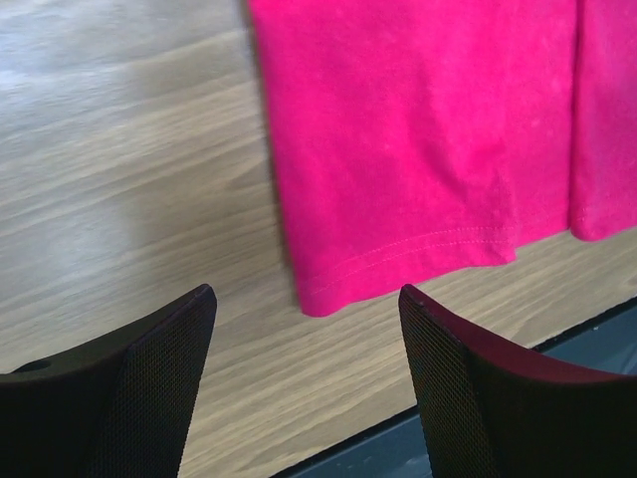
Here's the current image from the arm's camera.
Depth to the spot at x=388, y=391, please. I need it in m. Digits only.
0.246
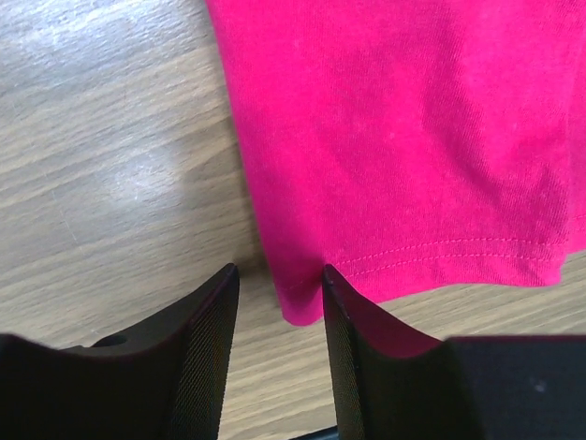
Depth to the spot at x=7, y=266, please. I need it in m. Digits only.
0.138
